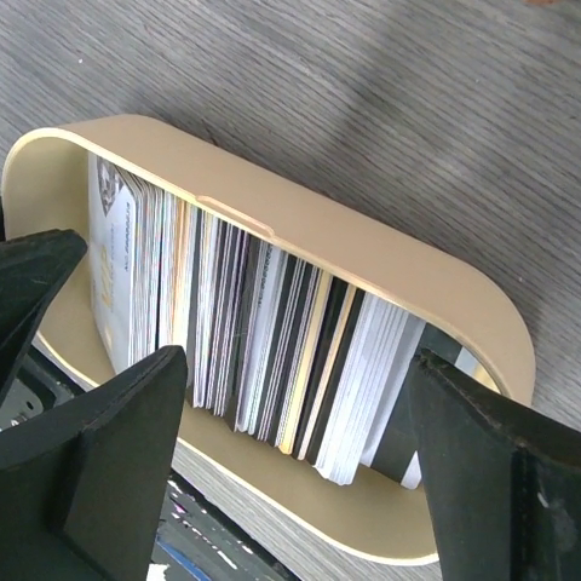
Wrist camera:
the oval tan dish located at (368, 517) L/R of the gripper: right
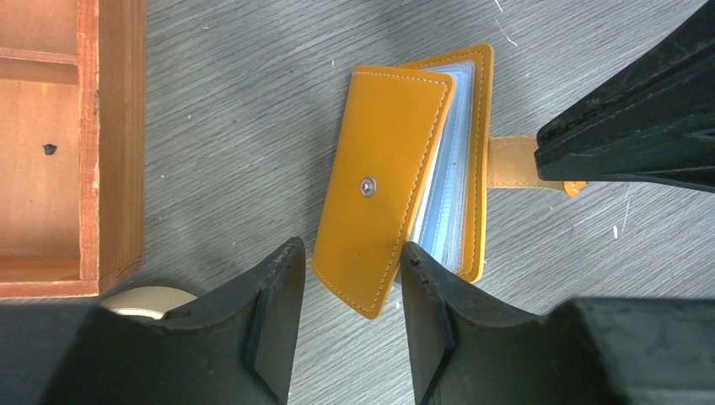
the card holder located at (411, 177) L/R of the gripper: right
